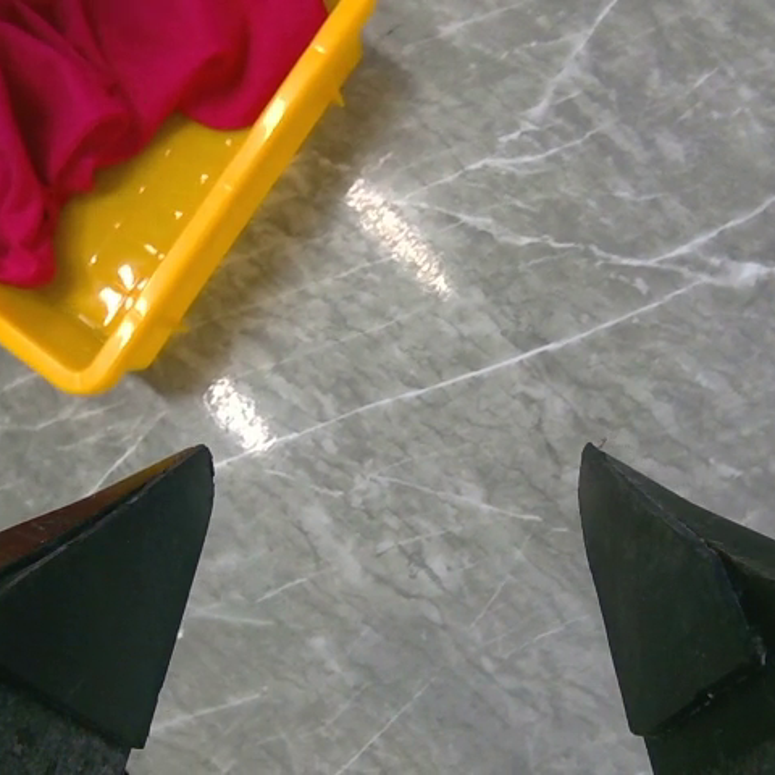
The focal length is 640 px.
With the gripper not moving, is it right or left that the pink cloth at (x=16, y=97) must go in the image to align with it? -> right
In the photo, is the yellow tray at (x=149, y=234) right or left of the pink cloth at (x=16, y=97)? -> right
In the frame, which way do you look from the pink cloth at (x=16, y=97) to find the yellow tray at (x=149, y=234): down or up? -> down
Would advancing the gripper 45 centimeters along its pointing direction leave the fingertips short of the point level with the yellow tray at (x=149, y=234)? Yes or no? -> no
Does 33 centimeters of forward motion undershoot the pink cloth at (x=16, y=97), in terms of where the gripper's fingertips end up? Yes or no? -> no
